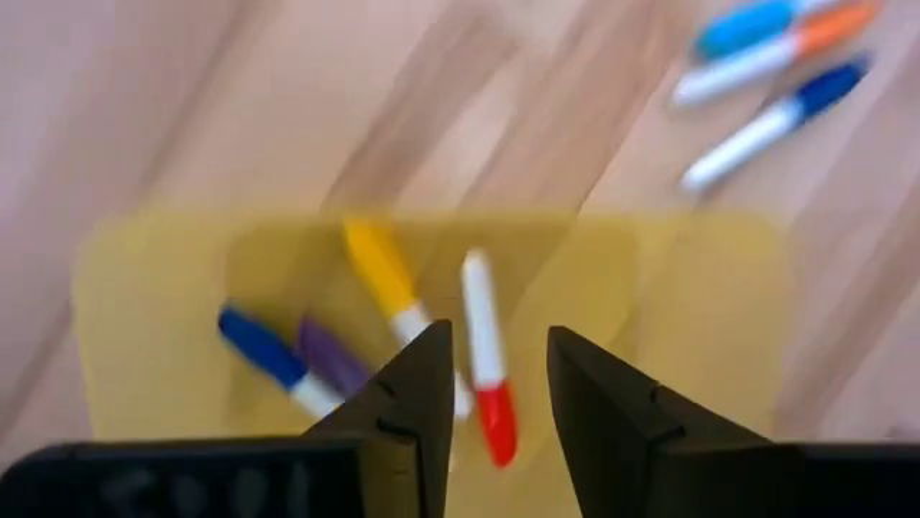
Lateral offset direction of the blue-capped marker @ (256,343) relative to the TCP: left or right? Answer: Left
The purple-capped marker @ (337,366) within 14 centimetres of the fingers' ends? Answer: Yes
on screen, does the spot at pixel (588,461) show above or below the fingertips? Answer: Below
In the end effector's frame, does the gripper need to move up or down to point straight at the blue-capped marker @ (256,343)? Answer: Down
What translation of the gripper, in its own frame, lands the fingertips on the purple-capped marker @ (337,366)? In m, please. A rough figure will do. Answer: Left by 0.06 metres, down by 0.04 metres, forward by 0.06 metres
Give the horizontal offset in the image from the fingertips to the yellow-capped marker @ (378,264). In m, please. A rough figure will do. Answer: Left by 0.04 metres
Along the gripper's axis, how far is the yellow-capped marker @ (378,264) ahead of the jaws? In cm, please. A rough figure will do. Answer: ~6 centimetres
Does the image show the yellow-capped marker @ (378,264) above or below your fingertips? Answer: Above
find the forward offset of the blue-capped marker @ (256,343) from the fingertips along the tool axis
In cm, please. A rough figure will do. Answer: ~5 centimetres
